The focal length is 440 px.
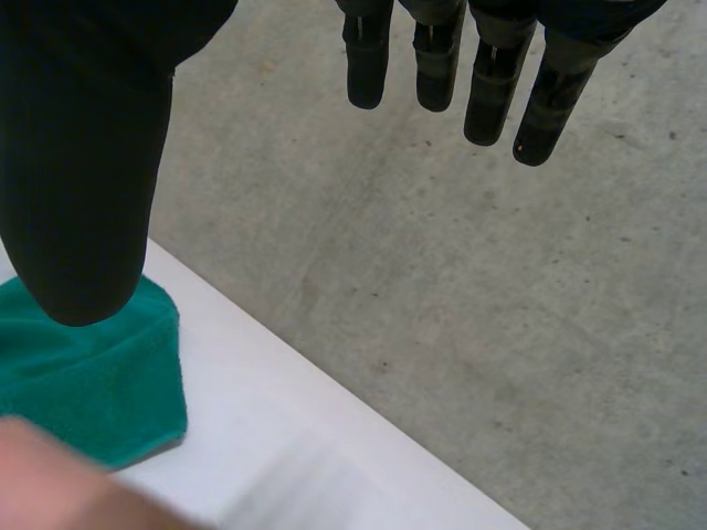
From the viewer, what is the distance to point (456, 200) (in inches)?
27.08

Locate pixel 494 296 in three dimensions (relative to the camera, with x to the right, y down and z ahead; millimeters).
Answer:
(225, 55, 676)

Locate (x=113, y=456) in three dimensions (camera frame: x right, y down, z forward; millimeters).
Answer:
(-215, 178, 392)

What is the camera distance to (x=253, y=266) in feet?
2.65

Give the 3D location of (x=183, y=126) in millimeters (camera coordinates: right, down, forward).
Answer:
(-323, -264, 846)

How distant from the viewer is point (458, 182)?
27.01 inches

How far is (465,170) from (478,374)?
12.73 inches

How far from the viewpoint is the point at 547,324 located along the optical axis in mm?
654

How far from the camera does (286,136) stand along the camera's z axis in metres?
0.78

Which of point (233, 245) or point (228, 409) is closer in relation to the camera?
point (228, 409)

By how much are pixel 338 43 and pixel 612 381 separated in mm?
687

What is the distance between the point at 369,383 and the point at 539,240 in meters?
0.36

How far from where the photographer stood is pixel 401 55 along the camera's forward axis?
705 mm

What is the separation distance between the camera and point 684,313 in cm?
59.8

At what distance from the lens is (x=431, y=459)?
2.282 ft

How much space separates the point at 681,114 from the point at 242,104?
69.0cm

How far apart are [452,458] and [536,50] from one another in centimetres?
64.9

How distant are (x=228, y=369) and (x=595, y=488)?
0.57 metres

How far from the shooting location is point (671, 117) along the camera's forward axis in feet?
1.94
